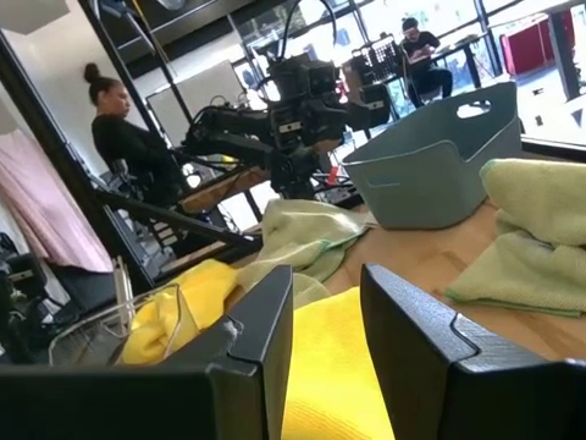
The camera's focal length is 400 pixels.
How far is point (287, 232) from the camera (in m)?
0.665
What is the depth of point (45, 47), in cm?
374.4
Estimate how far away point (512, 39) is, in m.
4.455
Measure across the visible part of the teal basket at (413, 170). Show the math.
Actual size ≈ 26.1 cm
Opposite edges: (370, 208), (517, 116)
Apparent size = √((517 - 370)² + (208 - 116)²) = 173 px
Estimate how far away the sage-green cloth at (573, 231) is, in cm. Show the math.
Actual size ≈ 12.1 cm
Opposite edges: (567, 313), (579, 163)
Apparent size = √((579 - 567)² + (313 - 163)²) = 150 px
Depth = focal length × actual size / apparent size = 400 × 12.1 / 150 = 32.3 cm
